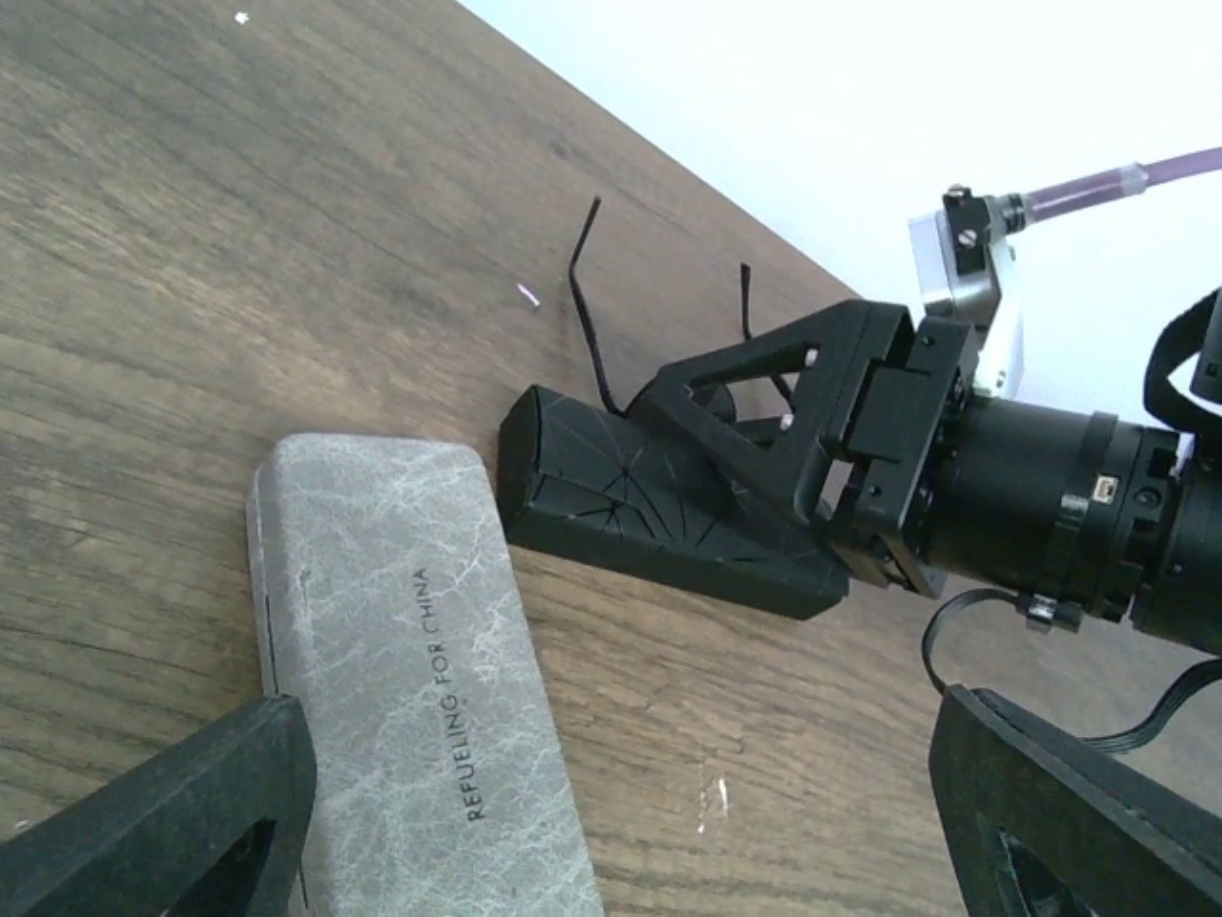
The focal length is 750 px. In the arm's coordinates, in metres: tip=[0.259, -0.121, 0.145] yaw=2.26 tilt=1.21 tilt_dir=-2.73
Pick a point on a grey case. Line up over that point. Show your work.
Grey case: at (388, 606)
Going straight down, the gripper lands at: (350, 875)
Gap right in the image: about -0.004 m
Gap up in the image: about 0.063 m
Image right, in the arm's axes = (cos(yaw), sin(yaw)) = (cos(2.26), sin(2.26)) = (-0.636, 0.772)
Image up, in the arm's axes = (-sin(yaw), cos(yaw)) = (-0.772, -0.636)
Move = gap right * image right + gap up * image up = -0.004 * (-0.636, 0.772) + 0.063 * (-0.772, -0.636) = (-0.046, -0.043) m
Target = tip + move = (0.259, -0.121) + (-0.046, -0.043) = (0.213, -0.164) m
Length of the move = sqrt((-0.046)^2 + (-0.043)^2) = 0.063 m
Lined up to begin with (within 0.02 m)? 0.063 >= 0.02, so no
